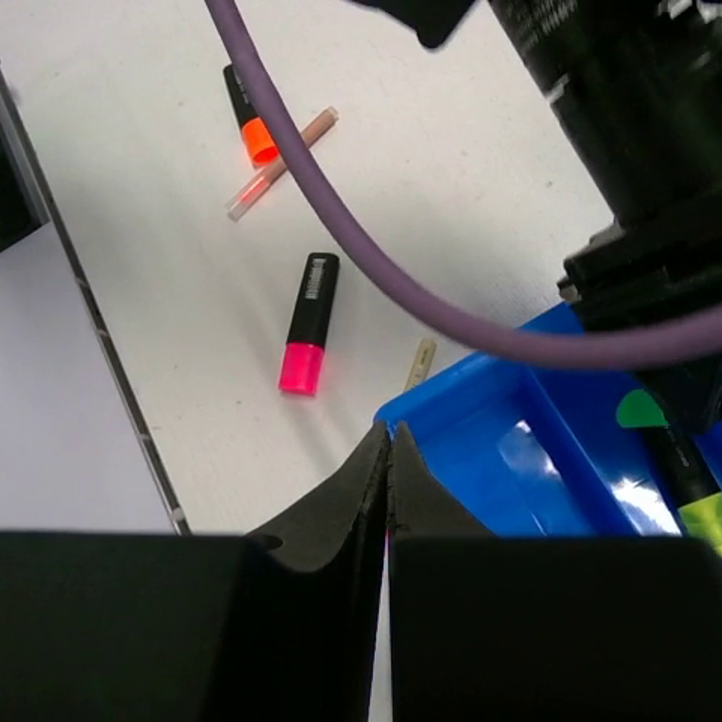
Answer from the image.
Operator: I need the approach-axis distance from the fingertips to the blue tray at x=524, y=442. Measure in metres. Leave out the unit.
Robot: 0.119
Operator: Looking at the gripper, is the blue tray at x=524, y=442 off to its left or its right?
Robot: right
